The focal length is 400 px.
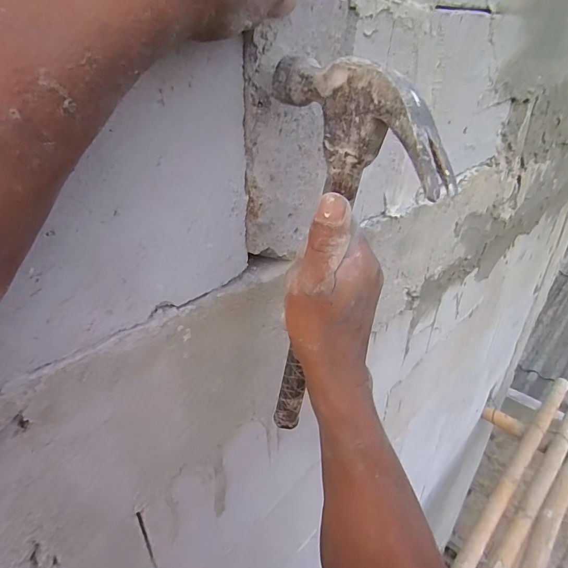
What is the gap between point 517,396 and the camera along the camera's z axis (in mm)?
2393

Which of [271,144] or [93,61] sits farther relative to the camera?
[271,144]

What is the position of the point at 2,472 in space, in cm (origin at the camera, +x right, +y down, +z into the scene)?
(-17.1, 11.5, 24.4)

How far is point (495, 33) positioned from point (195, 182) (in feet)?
1.494

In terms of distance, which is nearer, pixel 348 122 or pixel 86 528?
pixel 348 122

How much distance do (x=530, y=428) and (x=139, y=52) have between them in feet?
6.105

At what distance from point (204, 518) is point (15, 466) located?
243 mm

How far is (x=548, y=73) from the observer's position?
659mm

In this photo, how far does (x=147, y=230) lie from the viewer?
253mm

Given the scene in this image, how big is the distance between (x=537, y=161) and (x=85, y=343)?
2.926 ft

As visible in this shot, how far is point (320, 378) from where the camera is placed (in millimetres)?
253

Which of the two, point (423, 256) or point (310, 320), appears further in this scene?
point (423, 256)

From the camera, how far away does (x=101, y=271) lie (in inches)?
9.51

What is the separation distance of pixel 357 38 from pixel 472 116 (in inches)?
11.89

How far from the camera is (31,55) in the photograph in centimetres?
12.9

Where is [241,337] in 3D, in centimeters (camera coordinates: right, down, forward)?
(-3.8, 4.8, 36.0)

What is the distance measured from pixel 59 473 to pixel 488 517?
1488 millimetres

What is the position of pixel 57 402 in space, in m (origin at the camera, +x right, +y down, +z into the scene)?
(-0.143, 0.074, 0.252)

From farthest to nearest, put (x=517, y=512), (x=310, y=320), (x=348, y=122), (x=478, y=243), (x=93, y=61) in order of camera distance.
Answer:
(x=517, y=512), (x=478, y=243), (x=310, y=320), (x=348, y=122), (x=93, y=61)

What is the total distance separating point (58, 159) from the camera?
0.146m

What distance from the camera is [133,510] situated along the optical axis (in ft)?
1.108

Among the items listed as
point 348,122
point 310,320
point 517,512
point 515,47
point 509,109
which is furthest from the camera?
point 517,512

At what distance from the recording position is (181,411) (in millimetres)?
340
